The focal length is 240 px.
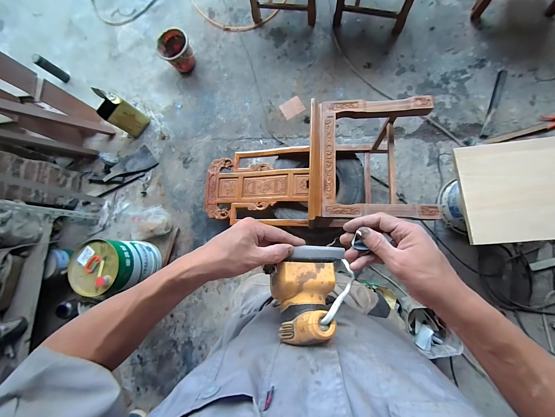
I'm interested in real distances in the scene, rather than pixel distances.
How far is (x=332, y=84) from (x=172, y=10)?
117.9cm

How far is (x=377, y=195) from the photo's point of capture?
51.80 inches

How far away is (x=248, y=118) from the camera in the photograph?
4.900 ft

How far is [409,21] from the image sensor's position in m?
1.346

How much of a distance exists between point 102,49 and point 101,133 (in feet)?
1.872

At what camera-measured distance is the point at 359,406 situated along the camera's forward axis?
0.682 ft

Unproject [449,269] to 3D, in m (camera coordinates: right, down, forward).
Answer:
(0.194, 0.069, 0.267)

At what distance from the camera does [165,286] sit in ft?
0.909

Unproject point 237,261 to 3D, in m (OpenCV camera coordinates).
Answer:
(-0.050, 0.066, 0.295)

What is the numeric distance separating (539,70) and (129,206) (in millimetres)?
2385

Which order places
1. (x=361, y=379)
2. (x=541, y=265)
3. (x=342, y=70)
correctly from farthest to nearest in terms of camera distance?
(x=342, y=70) → (x=541, y=265) → (x=361, y=379)

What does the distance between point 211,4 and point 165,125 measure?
33.19 inches

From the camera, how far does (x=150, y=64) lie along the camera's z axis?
1.601 metres

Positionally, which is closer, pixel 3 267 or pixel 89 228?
pixel 3 267

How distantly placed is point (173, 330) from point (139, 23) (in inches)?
77.95

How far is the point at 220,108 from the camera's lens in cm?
151.0

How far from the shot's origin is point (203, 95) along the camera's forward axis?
154.8 cm

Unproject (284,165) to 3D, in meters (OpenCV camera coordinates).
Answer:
(0.035, -0.229, 1.267)

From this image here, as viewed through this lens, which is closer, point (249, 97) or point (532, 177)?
point (532, 177)

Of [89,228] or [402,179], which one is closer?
[402,179]

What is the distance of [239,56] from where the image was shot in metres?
1.532

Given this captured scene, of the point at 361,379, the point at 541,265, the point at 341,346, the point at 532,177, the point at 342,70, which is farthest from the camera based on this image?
the point at 342,70

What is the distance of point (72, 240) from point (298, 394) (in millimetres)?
1855
